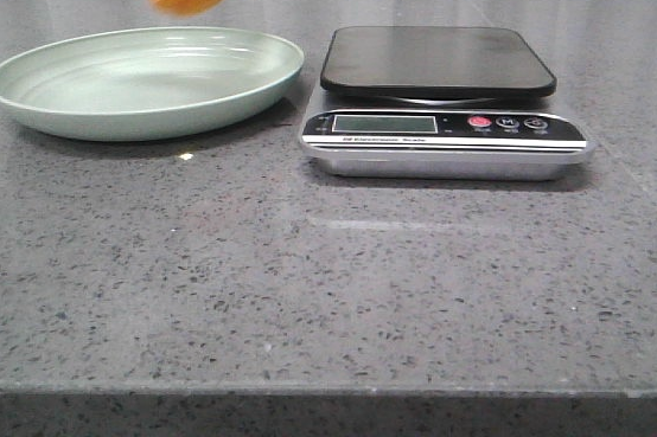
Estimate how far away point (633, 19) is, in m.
0.829
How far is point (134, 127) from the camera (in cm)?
30.8
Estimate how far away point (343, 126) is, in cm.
32.0
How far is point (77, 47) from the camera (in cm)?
44.6
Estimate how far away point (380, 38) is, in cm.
76.8
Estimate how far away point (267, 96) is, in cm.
34.6
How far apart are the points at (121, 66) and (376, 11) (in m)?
0.389
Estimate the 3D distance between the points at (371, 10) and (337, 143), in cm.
50.9
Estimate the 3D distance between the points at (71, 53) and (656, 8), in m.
0.712
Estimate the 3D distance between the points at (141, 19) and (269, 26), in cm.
22.1
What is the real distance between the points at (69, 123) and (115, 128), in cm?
2.4
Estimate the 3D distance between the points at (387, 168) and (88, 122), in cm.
15.7
